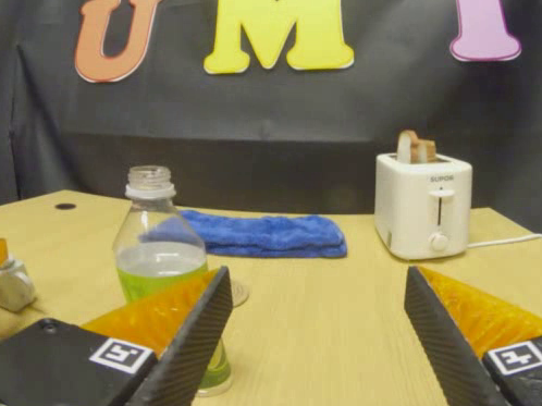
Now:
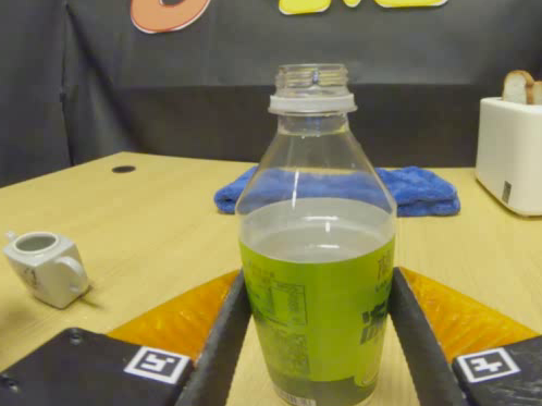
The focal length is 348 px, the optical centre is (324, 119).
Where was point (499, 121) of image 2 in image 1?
[385, 177]
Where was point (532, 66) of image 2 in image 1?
[429, 123]
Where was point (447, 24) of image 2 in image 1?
[353, 85]
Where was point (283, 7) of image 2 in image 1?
[207, 66]
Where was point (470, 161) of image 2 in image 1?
[370, 209]
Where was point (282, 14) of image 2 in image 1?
[206, 73]
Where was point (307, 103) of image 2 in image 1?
[146, 193]
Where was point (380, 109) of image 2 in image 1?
[292, 163]
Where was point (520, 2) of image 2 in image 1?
[421, 63]
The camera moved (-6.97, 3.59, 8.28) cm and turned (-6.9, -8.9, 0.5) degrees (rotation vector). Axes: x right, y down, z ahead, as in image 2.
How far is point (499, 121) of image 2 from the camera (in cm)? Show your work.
Match in image 1: (385, 177)
Lens distortion: too large to triangulate
Depth by eye ≈ 47.8 cm
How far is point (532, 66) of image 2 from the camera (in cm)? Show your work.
Match in image 1: (429, 123)
Lens distortion: too large to triangulate
Depth by eye ≈ 55.9 cm
